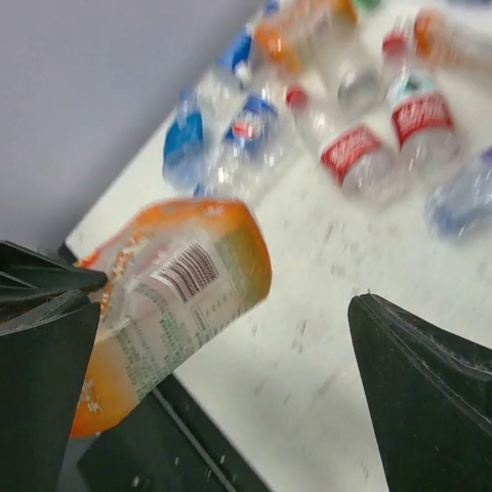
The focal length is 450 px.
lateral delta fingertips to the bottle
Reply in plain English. Relative to the jaws, the side-to-side position of the bottle is 0.023 m left.
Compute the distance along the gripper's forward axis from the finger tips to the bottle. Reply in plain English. The fingertips would draw even with the bottle after a forward move of 0.030 m.
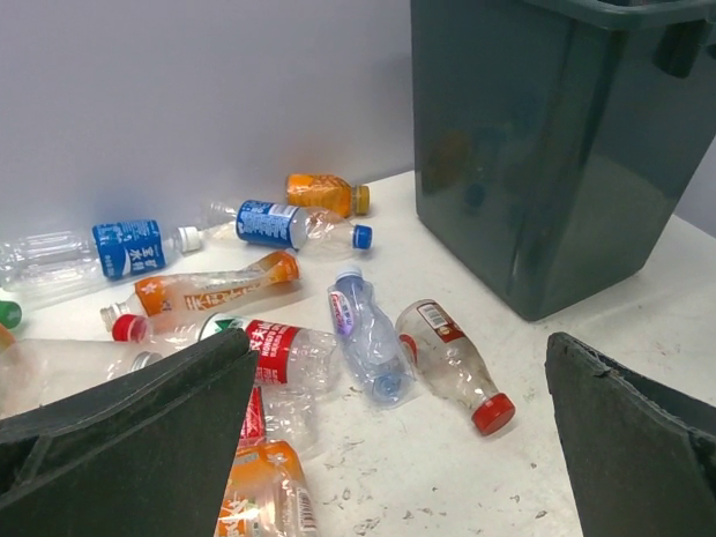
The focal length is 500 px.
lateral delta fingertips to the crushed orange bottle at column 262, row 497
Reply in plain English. Relative to the jaws, the side-to-side position of the crushed orange bottle at column 262, row 497 is 0.106 m left.
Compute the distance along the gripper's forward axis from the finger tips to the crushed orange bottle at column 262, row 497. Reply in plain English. The fingertips would draw even with the crushed orange bottle at column 262, row 497 after a forward move of 0.026 m.
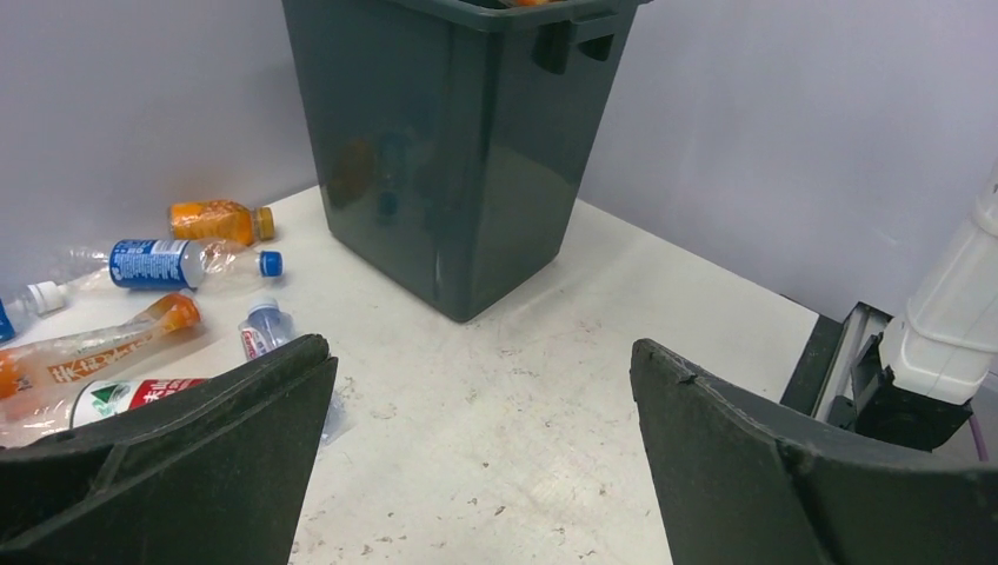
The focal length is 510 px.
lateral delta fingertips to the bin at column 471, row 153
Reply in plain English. Relative to the jaws, the side-to-side position of the bin at column 471, row 153 is 0.020 m left.
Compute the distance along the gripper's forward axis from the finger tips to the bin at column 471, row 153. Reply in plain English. The fingertips would draw even with the bin at column 471, row 153 after a forward move of 0.284 m.
